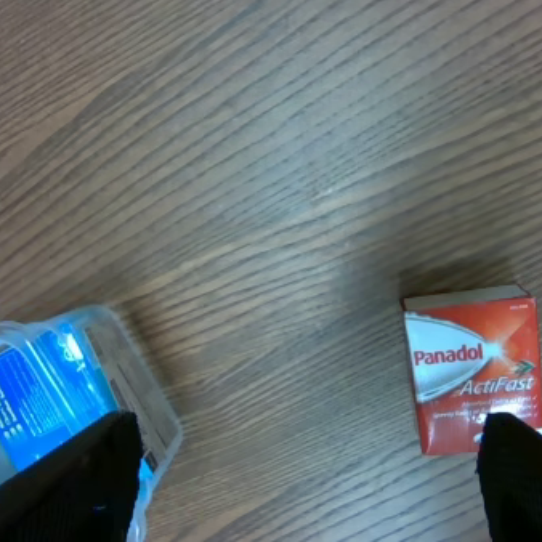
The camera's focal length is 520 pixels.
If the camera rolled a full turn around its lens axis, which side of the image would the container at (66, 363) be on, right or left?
left
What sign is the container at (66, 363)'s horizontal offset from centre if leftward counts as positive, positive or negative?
positive
